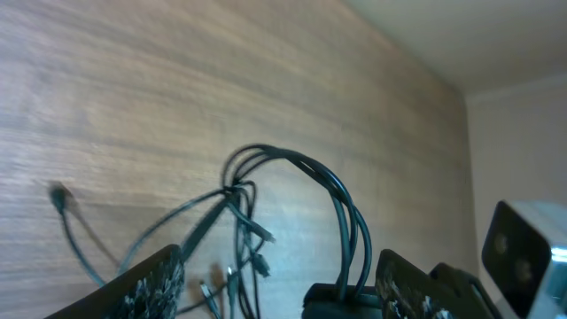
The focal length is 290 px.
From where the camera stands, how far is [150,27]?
0.29 m

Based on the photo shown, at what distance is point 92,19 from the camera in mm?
262

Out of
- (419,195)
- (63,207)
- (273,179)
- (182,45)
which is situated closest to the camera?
(63,207)

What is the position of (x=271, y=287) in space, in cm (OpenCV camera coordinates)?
(-1.5, 15.3, 34.6)

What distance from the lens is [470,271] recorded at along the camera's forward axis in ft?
2.39

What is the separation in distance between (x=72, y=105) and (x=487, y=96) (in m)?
0.95

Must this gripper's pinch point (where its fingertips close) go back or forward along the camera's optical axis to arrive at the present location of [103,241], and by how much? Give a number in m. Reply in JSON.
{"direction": "forward", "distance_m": 0.150}

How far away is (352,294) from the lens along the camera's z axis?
14.9 cm

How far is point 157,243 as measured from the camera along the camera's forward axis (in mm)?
272

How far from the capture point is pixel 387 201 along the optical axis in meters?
0.53

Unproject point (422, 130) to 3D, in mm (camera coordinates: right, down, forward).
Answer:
(315, -68, 654)

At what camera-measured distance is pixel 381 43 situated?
587mm

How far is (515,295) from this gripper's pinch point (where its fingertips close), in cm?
11.8

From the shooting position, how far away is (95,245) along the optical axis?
0.24 metres

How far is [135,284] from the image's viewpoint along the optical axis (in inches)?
2.58

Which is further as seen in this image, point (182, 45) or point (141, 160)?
point (182, 45)

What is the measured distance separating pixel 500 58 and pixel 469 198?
14.28 inches

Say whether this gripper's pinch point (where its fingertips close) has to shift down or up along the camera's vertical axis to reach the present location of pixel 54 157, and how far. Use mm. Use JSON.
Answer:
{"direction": "up", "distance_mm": 36}

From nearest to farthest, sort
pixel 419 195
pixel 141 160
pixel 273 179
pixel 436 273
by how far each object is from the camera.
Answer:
pixel 436 273 → pixel 141 160 → pixel 273 179 → pixel 419 195

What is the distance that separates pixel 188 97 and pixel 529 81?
858 millimetres

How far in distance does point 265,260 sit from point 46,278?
206mm

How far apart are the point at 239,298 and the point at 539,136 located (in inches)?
32.21

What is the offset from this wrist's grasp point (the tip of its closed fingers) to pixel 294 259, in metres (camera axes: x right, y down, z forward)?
(0.015, 0.095, 0.279)

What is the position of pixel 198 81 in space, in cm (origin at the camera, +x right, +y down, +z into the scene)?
(-9.5, -8.8, 32.1)

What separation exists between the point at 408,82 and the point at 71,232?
0.66m

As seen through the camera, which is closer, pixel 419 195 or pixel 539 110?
pixel 419 195

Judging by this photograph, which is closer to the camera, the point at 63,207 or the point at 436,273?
the point at 436,273
